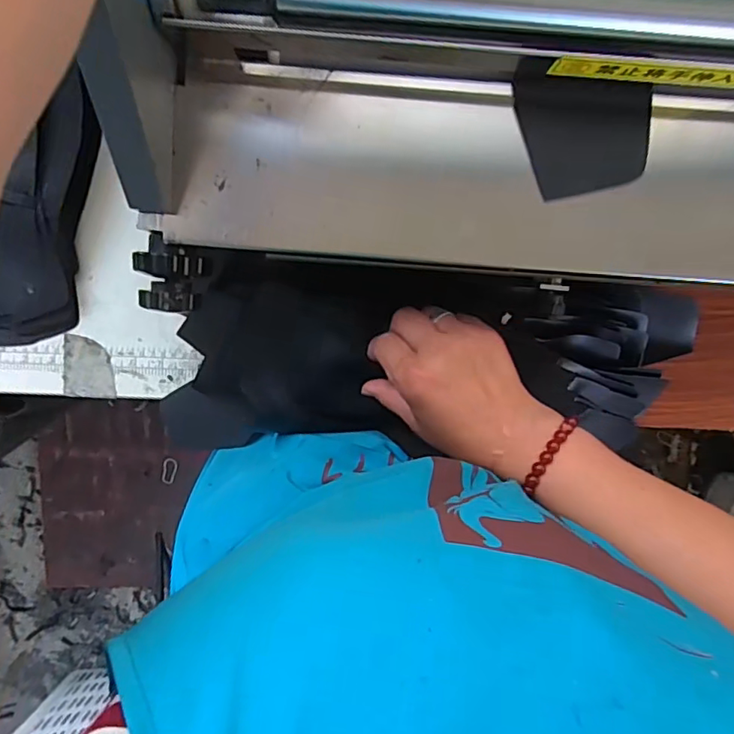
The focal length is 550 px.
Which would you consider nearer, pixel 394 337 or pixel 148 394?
pixel 394 337

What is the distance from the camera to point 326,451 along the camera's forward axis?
40.3 cm

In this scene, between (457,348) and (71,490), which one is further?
(71,490)

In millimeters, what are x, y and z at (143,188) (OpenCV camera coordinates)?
(-118, -94, 291)

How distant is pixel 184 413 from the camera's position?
52.5 centimetres

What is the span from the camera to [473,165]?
61.2cm

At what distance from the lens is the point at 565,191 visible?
0.314m

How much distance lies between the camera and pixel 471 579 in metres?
0.184

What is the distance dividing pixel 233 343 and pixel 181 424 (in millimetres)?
117

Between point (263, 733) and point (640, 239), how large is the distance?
0.547 meters

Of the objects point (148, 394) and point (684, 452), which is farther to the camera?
point (684, 452)

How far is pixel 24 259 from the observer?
0.479 meters

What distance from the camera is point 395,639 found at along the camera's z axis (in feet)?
0.520

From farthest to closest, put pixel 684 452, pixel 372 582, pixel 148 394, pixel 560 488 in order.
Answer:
1. pixel 684 452
2. pixel 148 394
3. pixel 560 488
4. pixel 372 582

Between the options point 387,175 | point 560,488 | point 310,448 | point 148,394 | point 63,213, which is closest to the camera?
point 560,488

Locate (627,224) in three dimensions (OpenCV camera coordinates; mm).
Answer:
(259, -142, 549)

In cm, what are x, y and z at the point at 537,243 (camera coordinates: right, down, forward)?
(19.0, -13.7, 61.2)

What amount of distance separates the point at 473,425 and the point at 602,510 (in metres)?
0.086

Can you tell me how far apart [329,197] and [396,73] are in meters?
0.319

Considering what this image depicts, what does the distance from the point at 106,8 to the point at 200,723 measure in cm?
26.1

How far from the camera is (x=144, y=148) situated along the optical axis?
276 millimetres

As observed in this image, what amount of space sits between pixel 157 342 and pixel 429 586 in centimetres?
41.6

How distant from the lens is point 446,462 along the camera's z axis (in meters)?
0.303
